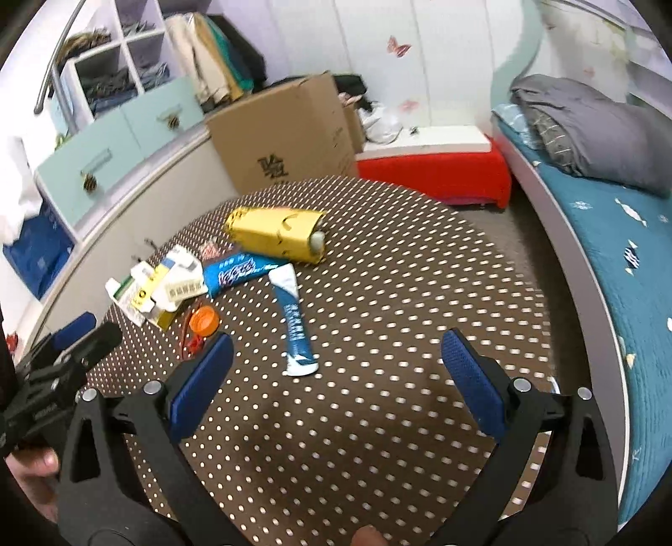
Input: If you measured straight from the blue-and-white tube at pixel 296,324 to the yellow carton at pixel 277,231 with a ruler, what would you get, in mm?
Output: 81 mm
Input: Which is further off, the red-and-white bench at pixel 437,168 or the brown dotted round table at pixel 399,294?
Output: The red-and-white bench
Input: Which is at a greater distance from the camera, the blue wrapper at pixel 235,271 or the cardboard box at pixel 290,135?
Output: The cardboard box
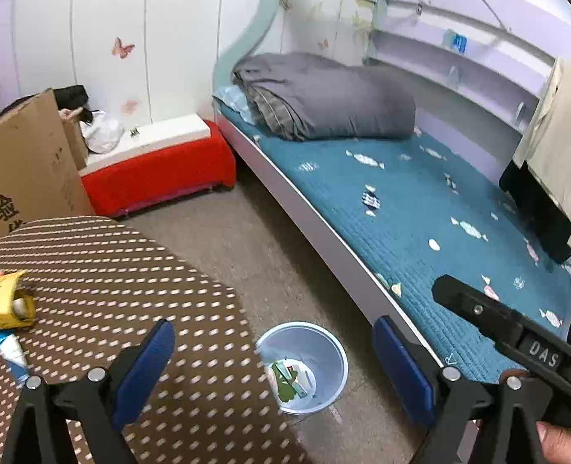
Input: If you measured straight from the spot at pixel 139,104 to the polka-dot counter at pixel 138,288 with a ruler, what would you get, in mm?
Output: 1383 mm
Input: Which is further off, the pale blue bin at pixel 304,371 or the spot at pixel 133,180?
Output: The spot at pixel 133,180
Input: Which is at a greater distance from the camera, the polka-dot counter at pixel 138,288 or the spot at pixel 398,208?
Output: The spot at pixel 398,208
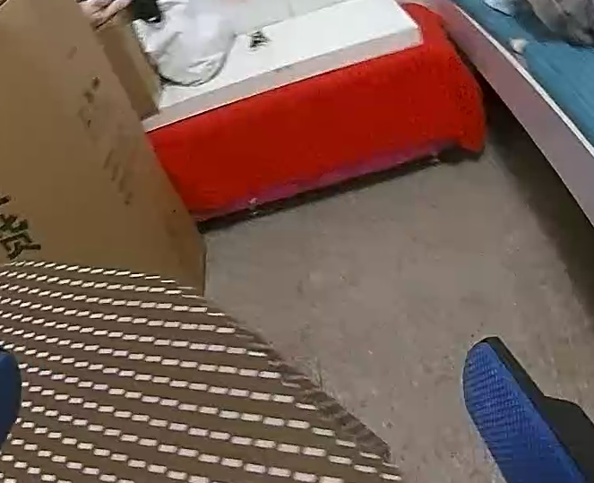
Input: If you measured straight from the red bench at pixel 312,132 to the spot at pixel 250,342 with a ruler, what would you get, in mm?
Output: 1059 mm
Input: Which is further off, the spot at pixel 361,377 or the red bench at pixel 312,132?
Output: The red bench at pixel 312,132
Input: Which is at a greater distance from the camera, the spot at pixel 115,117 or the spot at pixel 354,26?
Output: The spot at pixel 354,26
